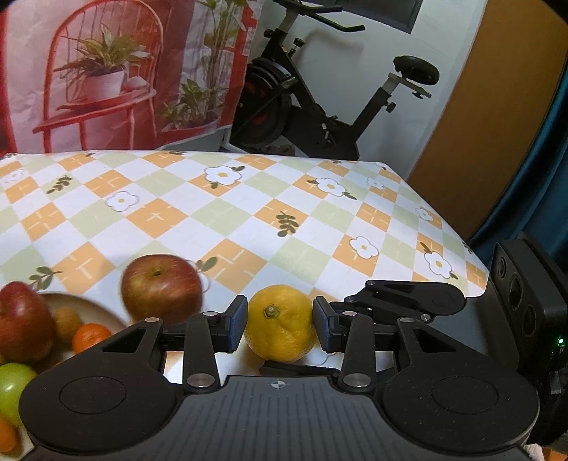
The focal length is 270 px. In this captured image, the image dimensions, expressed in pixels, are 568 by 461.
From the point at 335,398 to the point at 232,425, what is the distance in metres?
0.024

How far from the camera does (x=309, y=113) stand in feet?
3.728

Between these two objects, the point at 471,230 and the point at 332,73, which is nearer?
the point at 471,230

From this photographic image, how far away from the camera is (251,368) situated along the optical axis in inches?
7.60

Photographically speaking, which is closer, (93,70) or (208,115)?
(93,70)

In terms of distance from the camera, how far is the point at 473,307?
0.154 m

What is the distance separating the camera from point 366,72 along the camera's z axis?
1121 millimetres

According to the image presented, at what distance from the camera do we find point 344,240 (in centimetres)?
33.8

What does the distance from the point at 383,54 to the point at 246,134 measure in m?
0.856

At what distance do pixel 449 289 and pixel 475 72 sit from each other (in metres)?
0.782

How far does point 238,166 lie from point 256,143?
102.3 centimetres

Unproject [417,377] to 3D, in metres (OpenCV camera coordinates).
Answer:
(0.036, 0.036, 0.056)

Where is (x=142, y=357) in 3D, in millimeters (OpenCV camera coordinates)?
(-41, 36, 67)

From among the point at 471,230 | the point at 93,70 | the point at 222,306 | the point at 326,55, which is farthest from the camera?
the point at 326,55

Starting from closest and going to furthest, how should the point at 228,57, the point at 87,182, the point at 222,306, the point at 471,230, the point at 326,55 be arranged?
the point at 222,306 < the point at 87,182 < the point at 471,230 < the point at 228,57 < the point at 326,55

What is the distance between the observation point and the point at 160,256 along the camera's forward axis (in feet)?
0.607

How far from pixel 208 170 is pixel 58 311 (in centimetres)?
29.5

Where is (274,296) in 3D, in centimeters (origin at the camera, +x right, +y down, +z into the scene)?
(-0.3, 3.6, 16.3)

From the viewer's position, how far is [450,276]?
0.343 metres

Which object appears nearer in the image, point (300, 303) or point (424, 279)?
point (300, 303)

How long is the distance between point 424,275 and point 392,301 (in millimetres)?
175

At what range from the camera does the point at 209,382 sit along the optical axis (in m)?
0.060

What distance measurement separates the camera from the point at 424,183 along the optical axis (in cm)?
78.2
